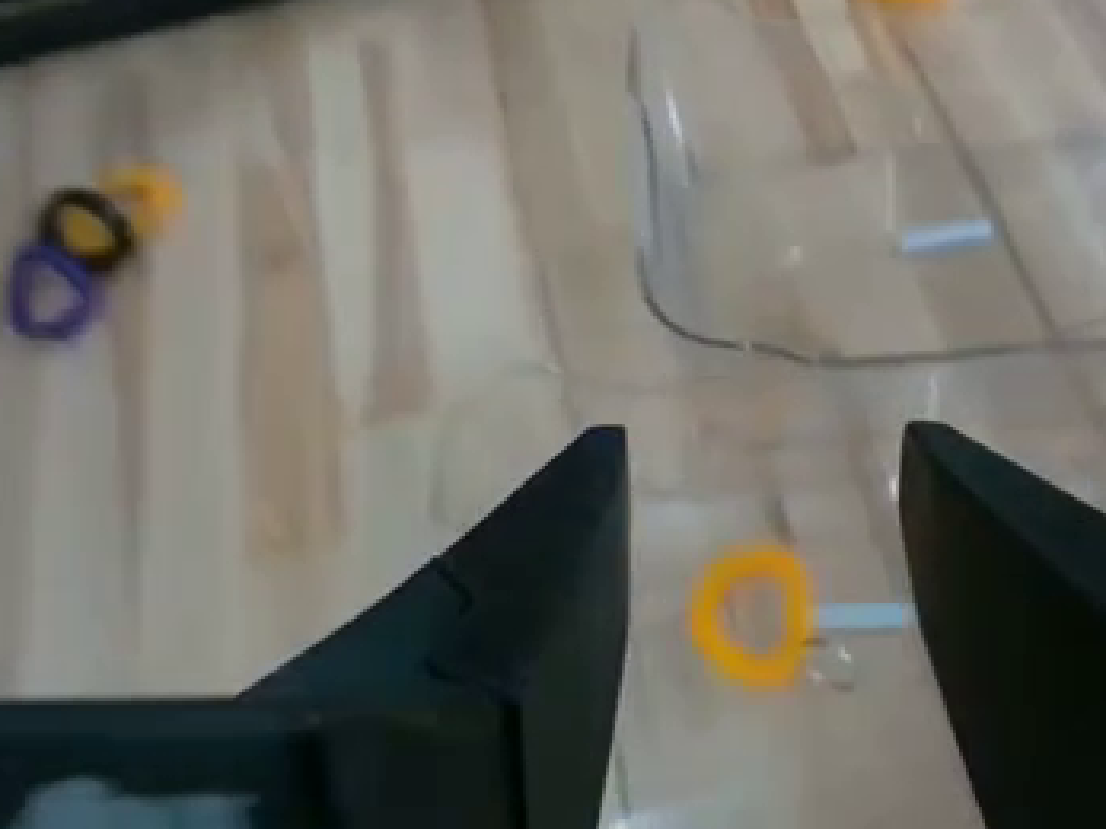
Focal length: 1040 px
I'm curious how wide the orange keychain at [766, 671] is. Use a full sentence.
The real-world width of the orange keychain at [766, 671] is close to 5cm.
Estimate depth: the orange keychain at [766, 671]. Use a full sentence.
Looking through the camera, the orange keychain at [766, 671] is about 39cm away.
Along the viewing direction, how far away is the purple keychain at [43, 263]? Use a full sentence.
Relative to the camera, the purple keychain at [43, 263] sits at a depth of 51cm.
